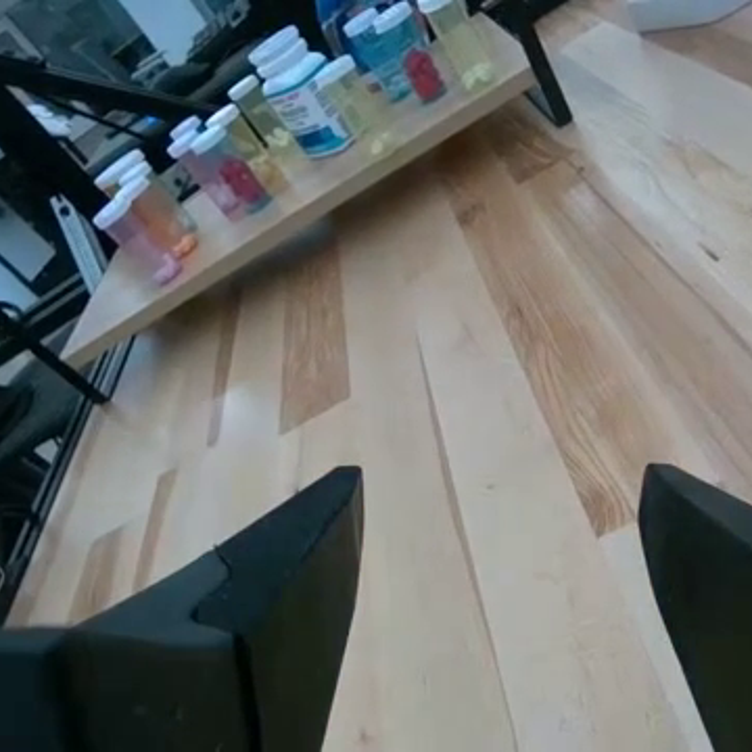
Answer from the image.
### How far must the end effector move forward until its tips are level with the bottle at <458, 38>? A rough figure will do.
Something like 38 cm.

